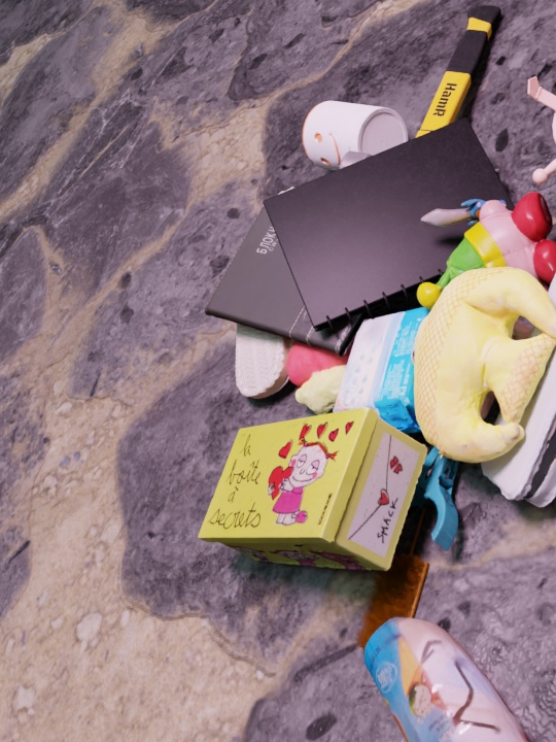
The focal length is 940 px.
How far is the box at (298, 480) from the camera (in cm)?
85.4
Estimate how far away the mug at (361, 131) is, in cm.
113.6
